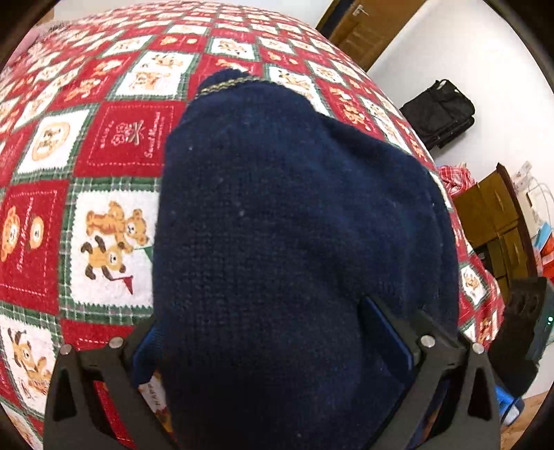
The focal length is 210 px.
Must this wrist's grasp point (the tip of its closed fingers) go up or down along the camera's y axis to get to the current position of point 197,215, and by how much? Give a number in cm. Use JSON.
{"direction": "up", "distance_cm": 4.2}

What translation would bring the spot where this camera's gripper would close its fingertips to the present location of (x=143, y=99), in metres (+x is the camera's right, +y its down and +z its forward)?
(-0.127, -0.172, 0.020)

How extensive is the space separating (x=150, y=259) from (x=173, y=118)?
128 millimetres

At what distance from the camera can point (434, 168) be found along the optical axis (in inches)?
13.61

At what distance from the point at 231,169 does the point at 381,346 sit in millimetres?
95

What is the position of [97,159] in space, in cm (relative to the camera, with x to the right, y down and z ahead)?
(-13.4, -6.0, 11.5)

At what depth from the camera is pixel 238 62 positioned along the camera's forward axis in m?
0.232

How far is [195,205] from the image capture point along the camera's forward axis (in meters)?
0.071

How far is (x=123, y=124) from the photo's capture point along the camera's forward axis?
0.133 metres

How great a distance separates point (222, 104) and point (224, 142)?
3.1 centimetres

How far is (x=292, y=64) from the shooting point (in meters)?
0.288

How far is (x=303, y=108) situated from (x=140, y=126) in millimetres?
138

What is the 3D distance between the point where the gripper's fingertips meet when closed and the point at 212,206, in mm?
77

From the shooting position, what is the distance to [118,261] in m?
0.103

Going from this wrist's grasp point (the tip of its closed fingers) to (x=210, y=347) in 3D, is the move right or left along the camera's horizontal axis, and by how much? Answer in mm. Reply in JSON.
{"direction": "left", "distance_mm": 19}

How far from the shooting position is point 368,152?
11.9 cm

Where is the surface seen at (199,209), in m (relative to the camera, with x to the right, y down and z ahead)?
(-0.025, -0.009, 0.070)

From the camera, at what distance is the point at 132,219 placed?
11.4 cm

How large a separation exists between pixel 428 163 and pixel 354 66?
0.405 m

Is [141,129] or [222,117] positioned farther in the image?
[141,129]

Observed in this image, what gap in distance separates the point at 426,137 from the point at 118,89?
1.962 m

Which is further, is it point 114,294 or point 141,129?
point 141,129

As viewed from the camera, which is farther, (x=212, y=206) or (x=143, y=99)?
(x=143, y=99)

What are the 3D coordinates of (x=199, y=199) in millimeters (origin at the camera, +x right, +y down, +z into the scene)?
(-25, -13, 71)

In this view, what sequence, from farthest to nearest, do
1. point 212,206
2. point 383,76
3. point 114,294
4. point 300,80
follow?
point 383,76
point 300,80
point 114,294
point 212,206

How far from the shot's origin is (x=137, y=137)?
135 millimetres

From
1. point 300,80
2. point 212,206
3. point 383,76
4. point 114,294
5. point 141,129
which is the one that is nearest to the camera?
point 212,206
